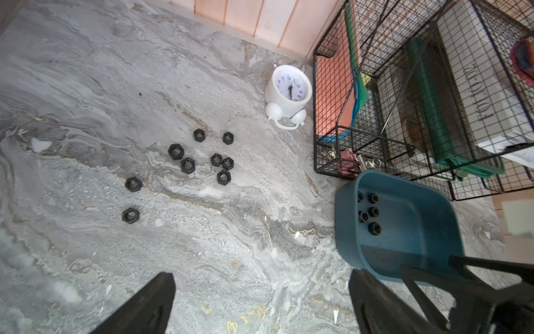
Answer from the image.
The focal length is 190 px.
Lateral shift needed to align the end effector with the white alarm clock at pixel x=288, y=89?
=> 53 millimeters to the right
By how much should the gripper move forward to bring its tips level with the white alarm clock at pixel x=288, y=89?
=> 333 millimeters
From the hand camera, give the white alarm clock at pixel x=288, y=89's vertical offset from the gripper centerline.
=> 55 millimeters up
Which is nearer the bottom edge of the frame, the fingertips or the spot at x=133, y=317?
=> the spot at x=133, y=317
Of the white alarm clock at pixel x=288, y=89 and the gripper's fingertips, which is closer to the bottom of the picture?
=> the gripper's fingertips
